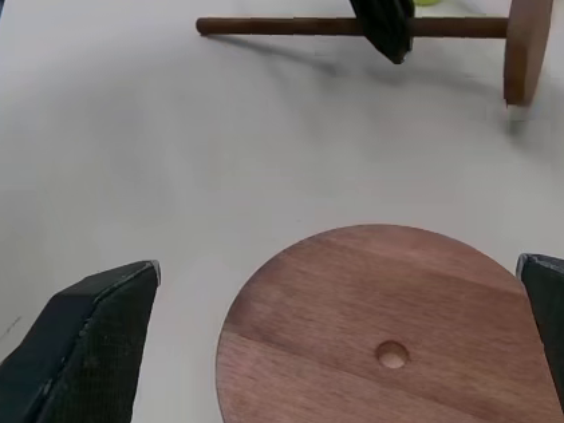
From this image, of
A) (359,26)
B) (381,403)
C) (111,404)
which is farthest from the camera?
(359,26)

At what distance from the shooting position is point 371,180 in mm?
287

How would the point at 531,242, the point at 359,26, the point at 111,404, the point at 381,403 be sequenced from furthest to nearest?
1. the point at 359,26
2. the point at 531,242
3. the point at 381,403
4. the point at 111,404

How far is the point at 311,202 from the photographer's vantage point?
27.6 cm

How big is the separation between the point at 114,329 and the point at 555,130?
1.004 ft

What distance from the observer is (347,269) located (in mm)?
215

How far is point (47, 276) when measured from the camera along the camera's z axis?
0.258m

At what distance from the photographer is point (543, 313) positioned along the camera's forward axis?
0.093m

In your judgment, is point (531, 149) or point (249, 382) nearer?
point (249, 382)

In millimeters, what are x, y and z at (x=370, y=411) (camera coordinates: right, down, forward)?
(30, 67, 174)

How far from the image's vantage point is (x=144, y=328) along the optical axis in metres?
0.093

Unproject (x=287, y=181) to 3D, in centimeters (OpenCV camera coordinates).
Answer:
(0.3, -1.6, 29.1)

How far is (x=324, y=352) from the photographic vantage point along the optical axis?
190mm

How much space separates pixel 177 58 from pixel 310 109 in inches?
4.53

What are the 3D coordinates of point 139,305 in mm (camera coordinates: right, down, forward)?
(-24, 16, 91)

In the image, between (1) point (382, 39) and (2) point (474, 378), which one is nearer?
(2) point (474, 378)

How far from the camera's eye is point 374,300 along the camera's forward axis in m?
0.204

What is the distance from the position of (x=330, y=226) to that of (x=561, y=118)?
0.557 ft

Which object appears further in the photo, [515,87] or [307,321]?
[515,87]

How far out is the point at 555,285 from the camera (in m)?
0.088

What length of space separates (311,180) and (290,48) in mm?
135

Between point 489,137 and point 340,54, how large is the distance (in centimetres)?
12.3

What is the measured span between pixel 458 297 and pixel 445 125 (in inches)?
5.72
